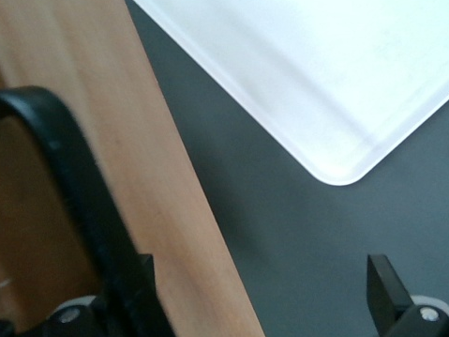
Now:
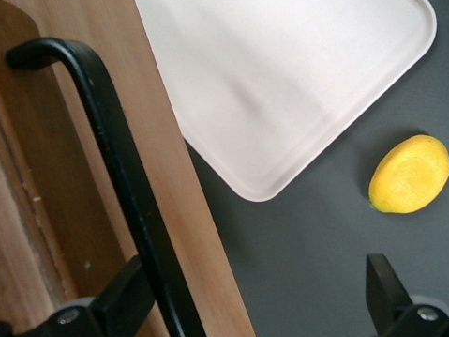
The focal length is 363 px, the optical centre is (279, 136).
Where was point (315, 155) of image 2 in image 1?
[407, 132]
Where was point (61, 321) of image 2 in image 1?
on the gripper
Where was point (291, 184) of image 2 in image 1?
[376, 165]
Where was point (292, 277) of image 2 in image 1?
hidden
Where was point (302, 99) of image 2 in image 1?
[391, 68]
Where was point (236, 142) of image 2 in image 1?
[313, 120]
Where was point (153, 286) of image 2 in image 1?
on the gripper
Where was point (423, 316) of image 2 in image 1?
on the gripper
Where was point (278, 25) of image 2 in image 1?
out of view
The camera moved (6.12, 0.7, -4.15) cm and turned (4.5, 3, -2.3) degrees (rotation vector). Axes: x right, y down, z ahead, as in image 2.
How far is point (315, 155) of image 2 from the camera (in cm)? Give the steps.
Match in image 1: (407, 132)
Lens distortion: small
With the camera's turn undone = (407, 132) rotated by (-4.5, -3, 2.3) degrees = (386, 165)
Shift in x = 386 - 315 = 71 px
Pixels from centre = 386 - 279 = 107 px
Depth = (focal length * move right - pixels from centre * move ahead) / shift = (363 * 6.12 - 107 * (-4.15)) / 71 = (2221.56 - (-444.05)) / 71 = 2665.61 / 71 = 37.5 cm
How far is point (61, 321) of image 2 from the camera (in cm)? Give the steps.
Match in image 1: it moves with the camera, so can't triangulate
Depth by eye: about 9.5 cm
